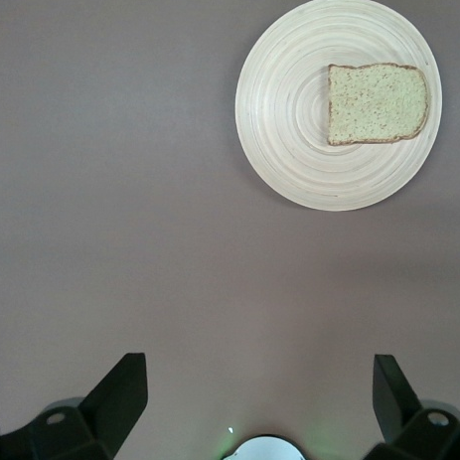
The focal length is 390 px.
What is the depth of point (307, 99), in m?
0.587
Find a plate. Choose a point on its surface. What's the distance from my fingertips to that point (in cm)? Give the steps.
Where the fingertips would meet: at (260, 377), depth ≈ 16.4 cm
Plate: at (342, 31), depth ≈ 55.9 cm
Ahead = object depth − fingertip depth = 55.9 − 16.4 = 39.5 cm
Right of the fingertips ≈ 9.5 cm
Down from the fingertips ≈ -35.5 cm
Total distance = √(ahead² + right² + down²) = √(39.5² + 9.5² + (-35.5)²) = 54.0 cm
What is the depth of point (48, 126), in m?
0.632
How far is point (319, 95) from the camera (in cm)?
58.5
